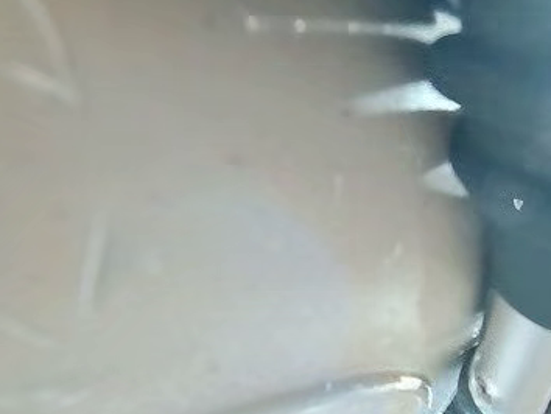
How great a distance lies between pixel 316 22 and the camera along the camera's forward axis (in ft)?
0.167

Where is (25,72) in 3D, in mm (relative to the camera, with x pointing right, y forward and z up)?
(-19, 43, 10)

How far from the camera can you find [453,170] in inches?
2.62

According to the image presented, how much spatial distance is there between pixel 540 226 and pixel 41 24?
55mm

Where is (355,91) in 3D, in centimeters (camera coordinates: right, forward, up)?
(0.9, 5.6, 1.3)

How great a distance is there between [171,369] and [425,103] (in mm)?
46

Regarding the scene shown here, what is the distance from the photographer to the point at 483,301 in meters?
0.081

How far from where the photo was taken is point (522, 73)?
4.9 cm

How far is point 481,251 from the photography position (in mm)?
77

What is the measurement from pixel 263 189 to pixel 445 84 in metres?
0.026

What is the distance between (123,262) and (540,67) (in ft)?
0.152

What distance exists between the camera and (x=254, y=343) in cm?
6.6

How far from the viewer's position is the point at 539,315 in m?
0.066

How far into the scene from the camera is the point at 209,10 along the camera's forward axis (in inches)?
1.80

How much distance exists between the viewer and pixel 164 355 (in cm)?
5.9

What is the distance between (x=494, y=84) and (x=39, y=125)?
0.045 metres

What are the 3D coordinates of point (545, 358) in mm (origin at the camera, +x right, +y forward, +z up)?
(43, 70, -24)
